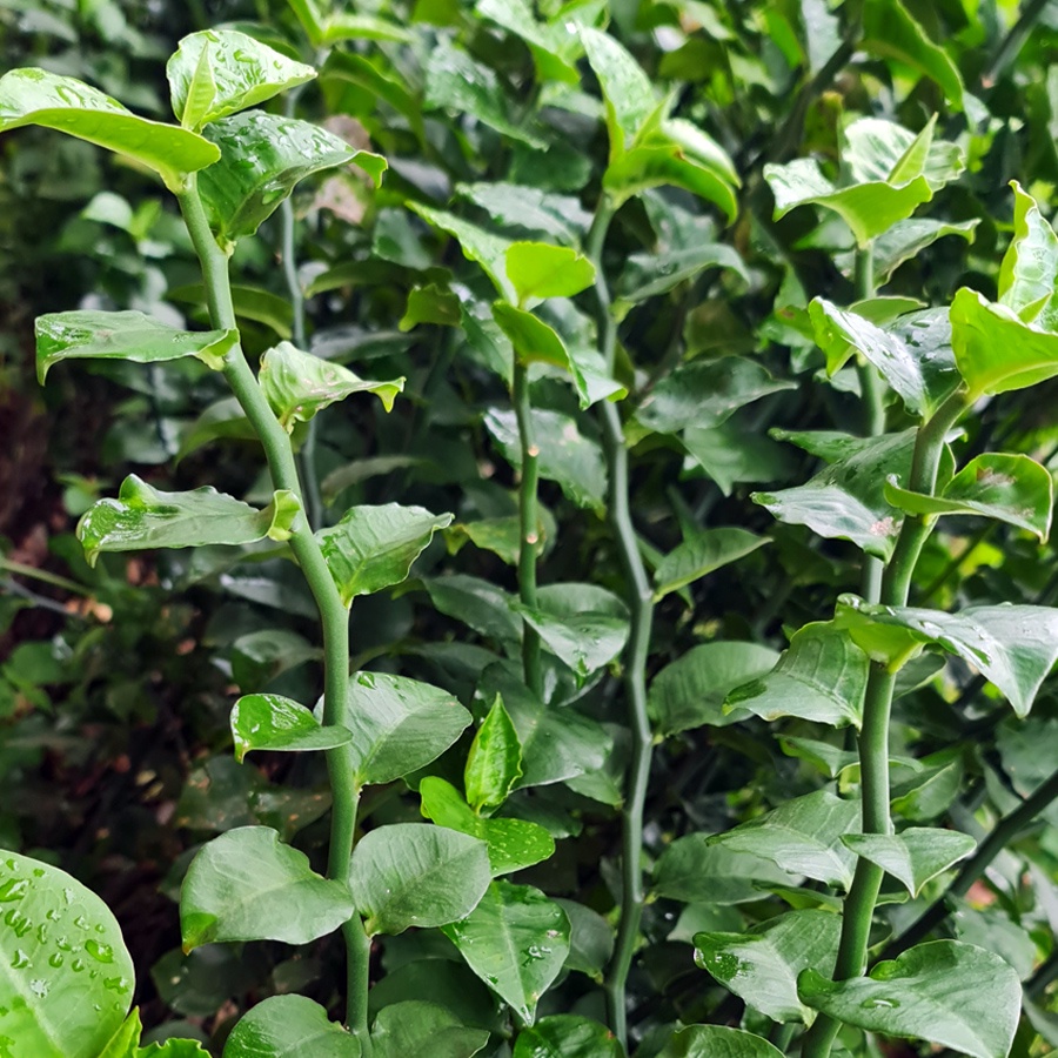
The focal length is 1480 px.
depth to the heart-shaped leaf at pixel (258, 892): 46 centimetres
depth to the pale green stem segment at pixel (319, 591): 47 centimetres
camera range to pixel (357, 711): 50 centimetres
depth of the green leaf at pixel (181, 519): 46 centimetres
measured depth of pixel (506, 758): 53 centimetres
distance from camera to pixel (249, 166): 48 centimetres
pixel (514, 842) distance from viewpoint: 51 centimetres
